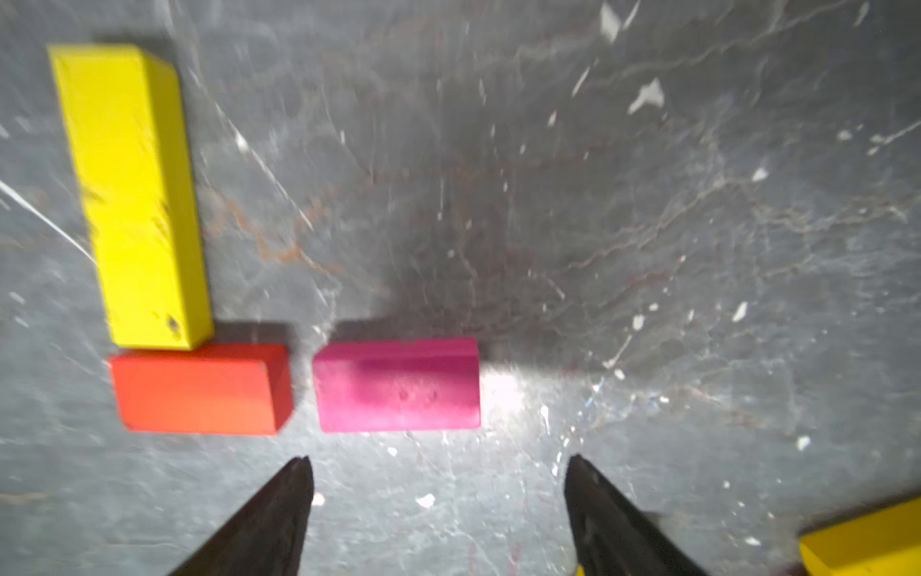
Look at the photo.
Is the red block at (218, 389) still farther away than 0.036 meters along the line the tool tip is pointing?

no

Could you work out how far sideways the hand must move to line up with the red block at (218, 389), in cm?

8.2 centimeters to the left

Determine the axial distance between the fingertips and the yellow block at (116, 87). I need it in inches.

about 1.8 inches

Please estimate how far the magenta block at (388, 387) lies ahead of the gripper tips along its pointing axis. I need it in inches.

about 0.9 inches

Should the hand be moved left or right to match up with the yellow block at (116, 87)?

left

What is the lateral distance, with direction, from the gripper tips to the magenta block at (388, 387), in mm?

21 millimeters to the left

